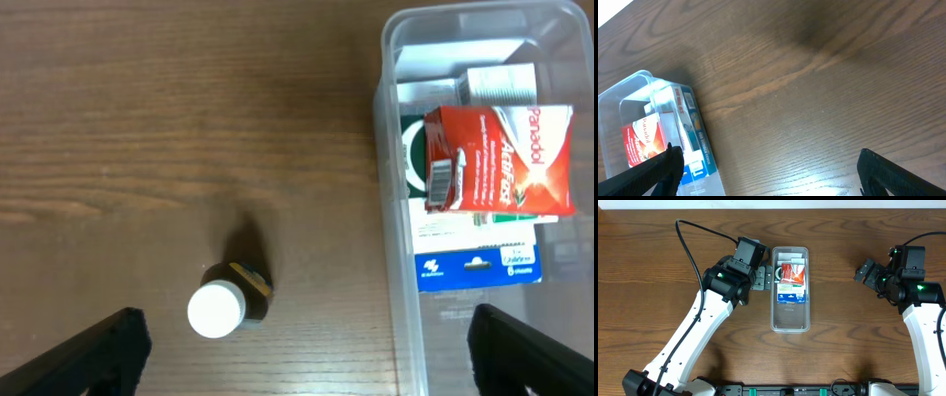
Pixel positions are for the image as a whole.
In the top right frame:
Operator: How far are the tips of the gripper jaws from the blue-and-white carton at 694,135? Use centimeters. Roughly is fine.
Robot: around 24 centimeters
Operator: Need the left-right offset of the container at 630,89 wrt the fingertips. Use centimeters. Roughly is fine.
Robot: 24 centimeters left
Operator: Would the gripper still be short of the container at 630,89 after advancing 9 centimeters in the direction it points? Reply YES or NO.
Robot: YES
